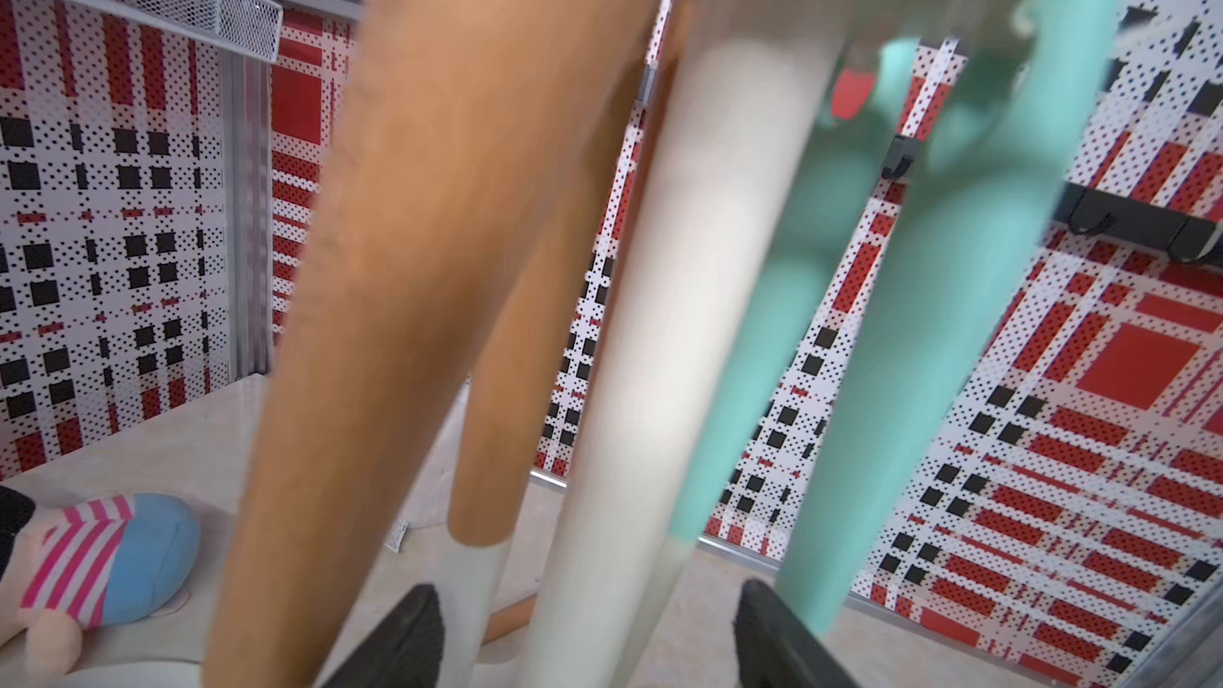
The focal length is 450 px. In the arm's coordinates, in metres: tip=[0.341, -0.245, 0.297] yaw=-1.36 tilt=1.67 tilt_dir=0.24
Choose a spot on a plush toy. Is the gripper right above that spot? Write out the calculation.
Plush toy: at (53, 573)
Spot straight below the gripper: below the picture
Error right in the picture ≈ -0.287 m
Error up in the picture ≈ 0.153 m
Picture right, in the arm's axes = (cos(yaw), sin(yaw)) = (cos(-1.36), sin(-1.36)) = (0.209, -0.978)
Picture up, in the arm's axes = (-sin(yaw), cos(yaw)) = (0.978, 0.209)
Move = error right × picture right + error up × picture up = -0.287 × (0.209, -0.978) + 0.153 × (0.978, 0.209) = (0.090, 0.313) m
Target = tip + move = (0.341, -0.245) + (0.090, 0.313) = (0.431, 0.068) m
Distance to move = √(0.090² + 0.313²) = 0.326 m
Lined up (within 0.02 m)? 0.326 ≥ 0.02, so no
